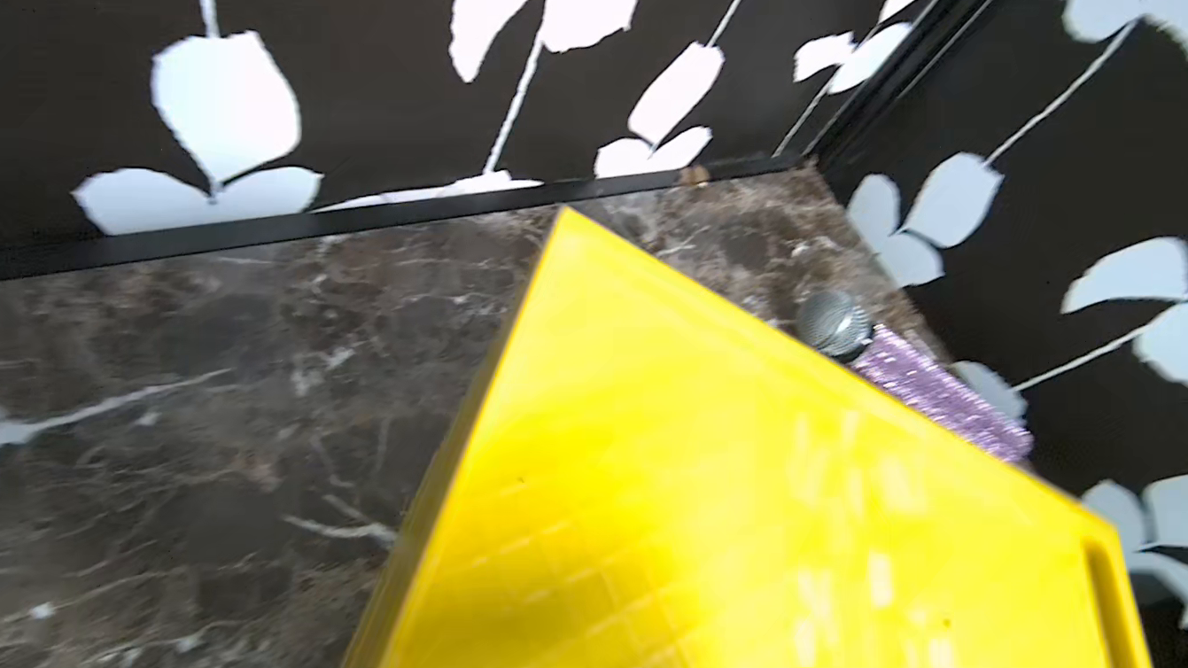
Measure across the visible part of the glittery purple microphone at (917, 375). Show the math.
Real size ≈ 25.2 cm
Opposite edges: (804, 303), (1029, 448)
Size in the image = sqrt((1029 - 804)^2 + (448 - 303)^2) = 268 px
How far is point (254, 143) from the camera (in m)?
0.369
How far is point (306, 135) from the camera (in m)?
0.384
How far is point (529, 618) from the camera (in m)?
0.122
